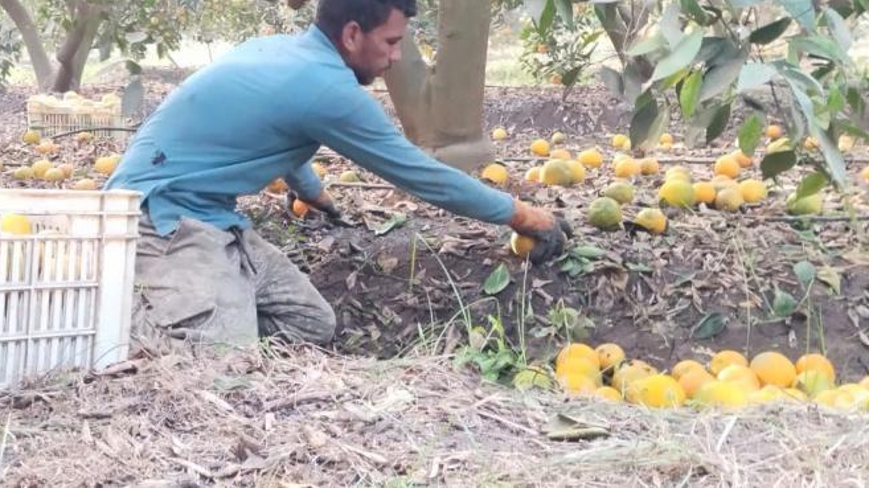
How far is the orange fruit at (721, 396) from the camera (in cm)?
289.5
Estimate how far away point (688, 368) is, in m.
3.357
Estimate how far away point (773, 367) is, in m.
3.311
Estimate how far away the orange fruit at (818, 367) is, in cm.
331.1
